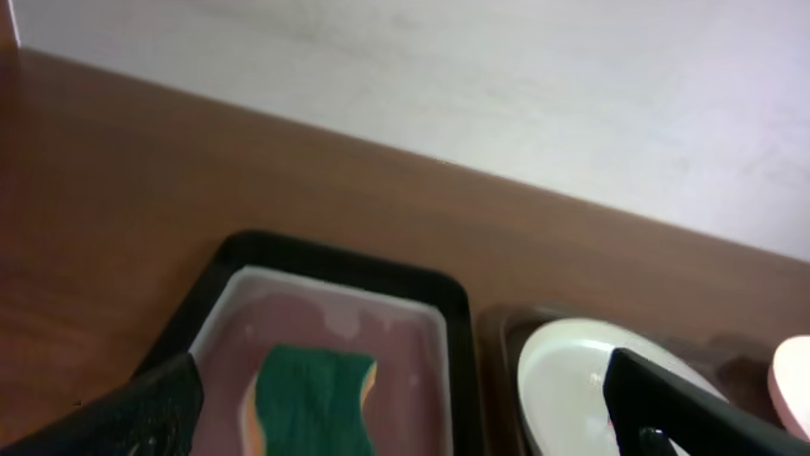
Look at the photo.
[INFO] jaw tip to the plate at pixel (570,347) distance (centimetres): 30.6
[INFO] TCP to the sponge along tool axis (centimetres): 9.8
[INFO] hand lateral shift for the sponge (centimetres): left by 5.4
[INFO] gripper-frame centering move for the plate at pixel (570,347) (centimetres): right by 14.2, down by 17.8
